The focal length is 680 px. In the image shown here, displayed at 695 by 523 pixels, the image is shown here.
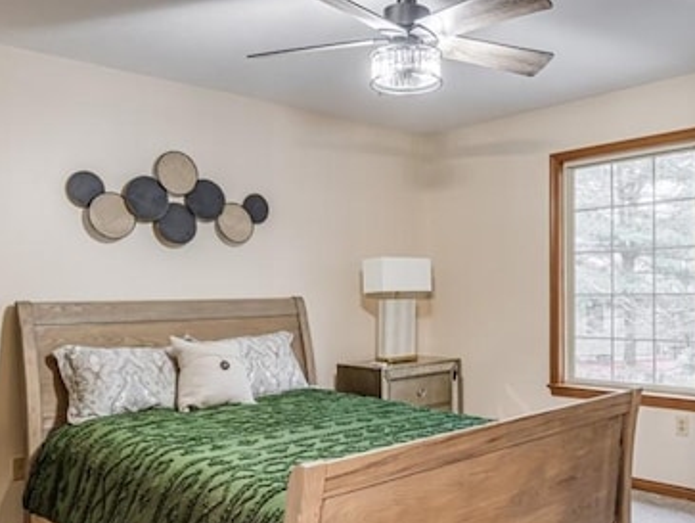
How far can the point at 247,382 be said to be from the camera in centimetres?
369

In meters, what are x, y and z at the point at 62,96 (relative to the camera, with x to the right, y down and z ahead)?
(-1.53, -0.88, 3.83)

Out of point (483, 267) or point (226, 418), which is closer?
point (226, 418)

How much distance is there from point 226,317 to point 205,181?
2.79ft

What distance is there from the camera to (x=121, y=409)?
132 inches

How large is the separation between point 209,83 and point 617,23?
2348 mm

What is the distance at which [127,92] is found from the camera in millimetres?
4053

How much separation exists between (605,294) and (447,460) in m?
2.88

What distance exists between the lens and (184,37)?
136 inches

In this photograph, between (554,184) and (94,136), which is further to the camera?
(554,184)

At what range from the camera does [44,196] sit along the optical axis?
12.3ft

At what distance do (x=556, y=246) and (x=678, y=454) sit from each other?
1553 mm

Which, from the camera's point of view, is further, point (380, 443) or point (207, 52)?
point (207, 52)

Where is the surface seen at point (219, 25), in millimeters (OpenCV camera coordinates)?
(-595, -1102, 3302)

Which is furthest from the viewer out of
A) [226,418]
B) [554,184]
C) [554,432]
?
[554,184]

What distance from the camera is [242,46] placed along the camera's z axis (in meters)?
3.56

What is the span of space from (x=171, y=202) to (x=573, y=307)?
107 inches

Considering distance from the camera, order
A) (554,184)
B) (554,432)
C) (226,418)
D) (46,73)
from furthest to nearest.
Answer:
1. (554,184)
2. (46,73)
3. (226,418)
4. (554,432)

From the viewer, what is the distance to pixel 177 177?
415 centimetres

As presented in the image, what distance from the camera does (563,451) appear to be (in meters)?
2.45

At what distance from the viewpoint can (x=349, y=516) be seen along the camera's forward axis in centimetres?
175

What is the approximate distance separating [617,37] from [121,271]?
2.96 m

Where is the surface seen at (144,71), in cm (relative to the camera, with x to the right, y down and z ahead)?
(-115, -108, 405)
